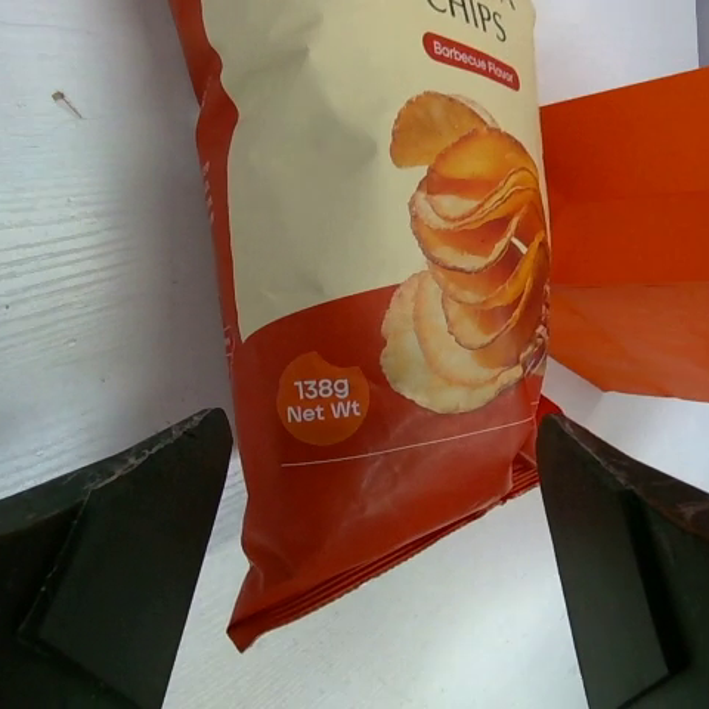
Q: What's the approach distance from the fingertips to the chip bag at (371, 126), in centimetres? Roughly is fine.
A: Along where the gripper points, the separation between its tips and the chip bag at (371, 126) is 7 cm.
